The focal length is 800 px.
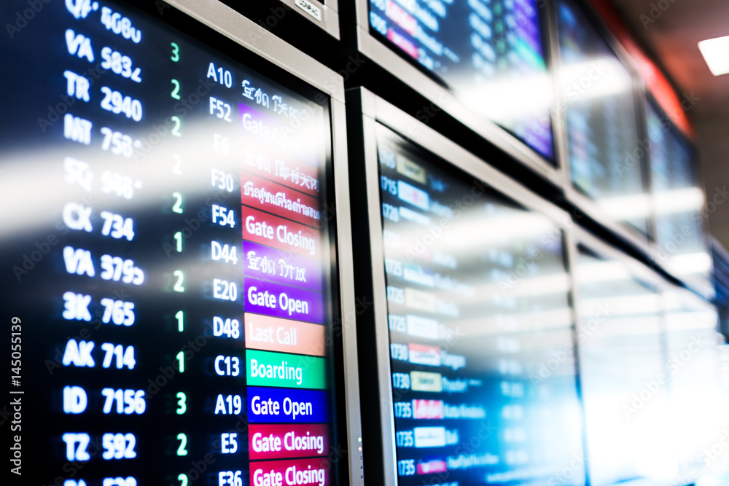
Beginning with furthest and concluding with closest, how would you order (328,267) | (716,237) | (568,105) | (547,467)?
(716,237) → (568,105) → (547,467) → (328,267)

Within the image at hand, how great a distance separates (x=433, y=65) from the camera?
1597mm

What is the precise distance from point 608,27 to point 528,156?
127 cm

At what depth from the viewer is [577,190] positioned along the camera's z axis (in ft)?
7.60

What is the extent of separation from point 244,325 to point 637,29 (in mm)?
2838

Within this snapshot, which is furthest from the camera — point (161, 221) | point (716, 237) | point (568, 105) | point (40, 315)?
point (716, 237)

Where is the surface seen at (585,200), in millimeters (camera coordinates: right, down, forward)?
(650, -126, 2361)

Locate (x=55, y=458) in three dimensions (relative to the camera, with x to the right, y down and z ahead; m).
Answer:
(-0.29, 0.20, 0.74)

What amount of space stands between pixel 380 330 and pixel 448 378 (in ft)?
0.88

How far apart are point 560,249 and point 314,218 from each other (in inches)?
43.6

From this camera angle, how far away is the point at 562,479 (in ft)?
6.23

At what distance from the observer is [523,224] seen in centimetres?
194

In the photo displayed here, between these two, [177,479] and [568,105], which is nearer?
[177,479]

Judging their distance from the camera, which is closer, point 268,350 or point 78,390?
point 78,390

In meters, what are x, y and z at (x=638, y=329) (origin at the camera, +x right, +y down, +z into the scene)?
(0.95, 0.30, 2.79)

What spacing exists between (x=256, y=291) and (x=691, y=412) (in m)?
3.08

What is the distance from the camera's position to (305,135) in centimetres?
123

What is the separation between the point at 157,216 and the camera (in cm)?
92

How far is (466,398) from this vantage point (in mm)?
1514

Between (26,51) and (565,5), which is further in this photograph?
(565,5)

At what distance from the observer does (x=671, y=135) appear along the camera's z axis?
3.87 m

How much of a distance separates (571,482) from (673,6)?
2.00 metres

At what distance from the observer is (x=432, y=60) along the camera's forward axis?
160cm
